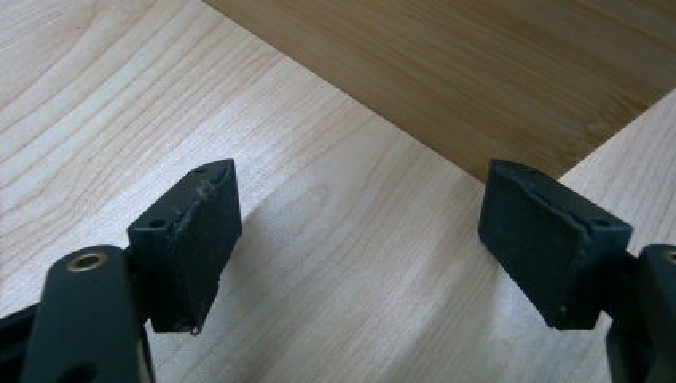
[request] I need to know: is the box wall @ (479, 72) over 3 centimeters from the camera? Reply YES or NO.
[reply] YES
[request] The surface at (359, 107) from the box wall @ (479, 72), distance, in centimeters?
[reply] It's about 4.8 centimeters.
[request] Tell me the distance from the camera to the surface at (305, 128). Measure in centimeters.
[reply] Looks like 11.7 centimeters.
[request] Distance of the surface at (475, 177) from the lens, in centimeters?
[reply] Roughly 10.9 centimeters from the viewpoint.
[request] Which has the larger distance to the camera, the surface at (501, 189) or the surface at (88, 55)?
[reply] Probably the surface at (88, 55).
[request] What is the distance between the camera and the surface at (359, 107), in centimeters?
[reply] The depth is 12.0 centimeters.
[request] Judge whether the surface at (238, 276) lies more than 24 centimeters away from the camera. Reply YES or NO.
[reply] NO
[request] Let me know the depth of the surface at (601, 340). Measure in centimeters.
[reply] About 8.9 centimeters.
